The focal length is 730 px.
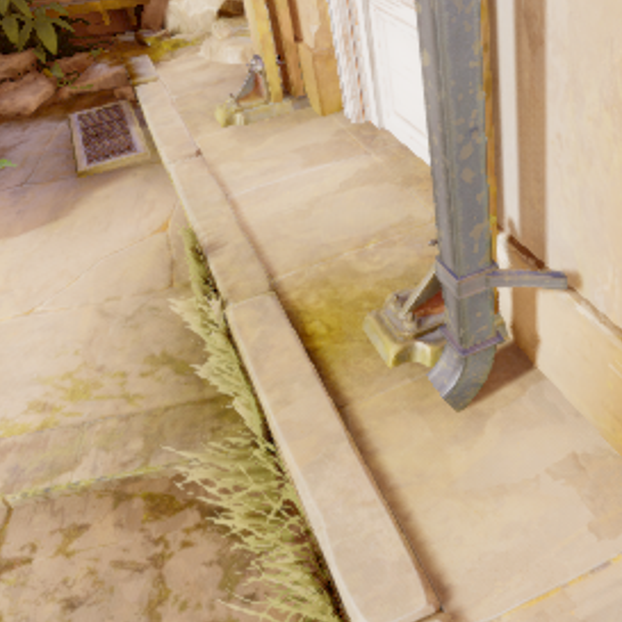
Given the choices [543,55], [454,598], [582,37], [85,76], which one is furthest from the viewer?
[85,76]

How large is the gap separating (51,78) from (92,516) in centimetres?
456

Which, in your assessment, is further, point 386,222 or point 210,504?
point 386,222

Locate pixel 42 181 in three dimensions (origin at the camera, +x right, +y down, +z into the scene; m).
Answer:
(-1.69, -0.85, 4.65)

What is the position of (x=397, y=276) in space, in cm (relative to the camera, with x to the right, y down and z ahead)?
(37, -16, 303)

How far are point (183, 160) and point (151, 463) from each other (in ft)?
6.82

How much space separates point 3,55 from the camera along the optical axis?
6.13 meters

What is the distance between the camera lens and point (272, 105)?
14.8 ft

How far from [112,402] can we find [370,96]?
7.33 ft

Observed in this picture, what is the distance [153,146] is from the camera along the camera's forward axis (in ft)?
15.7

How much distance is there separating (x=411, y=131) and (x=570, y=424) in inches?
79.9

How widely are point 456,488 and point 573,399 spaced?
19.3 inches

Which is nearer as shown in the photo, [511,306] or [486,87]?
[486,87]

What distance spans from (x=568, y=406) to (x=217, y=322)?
1407 mm

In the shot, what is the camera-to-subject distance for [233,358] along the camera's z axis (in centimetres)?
289

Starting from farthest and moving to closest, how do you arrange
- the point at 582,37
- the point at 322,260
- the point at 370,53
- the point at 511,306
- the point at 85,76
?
the point at 85,76
the point at 370,53
the point at 322,260
the point at 511,306
the point at 582,37

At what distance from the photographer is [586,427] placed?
7.50ft

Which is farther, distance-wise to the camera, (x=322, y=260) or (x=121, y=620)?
(x=322, y=260)

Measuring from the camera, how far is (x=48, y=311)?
3518mm

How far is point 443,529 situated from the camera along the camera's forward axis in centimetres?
212

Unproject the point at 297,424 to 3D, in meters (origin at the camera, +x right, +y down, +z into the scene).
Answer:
(-0.04, 0.35, 2.47)

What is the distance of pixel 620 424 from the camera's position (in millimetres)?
2117

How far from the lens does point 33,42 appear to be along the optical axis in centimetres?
621
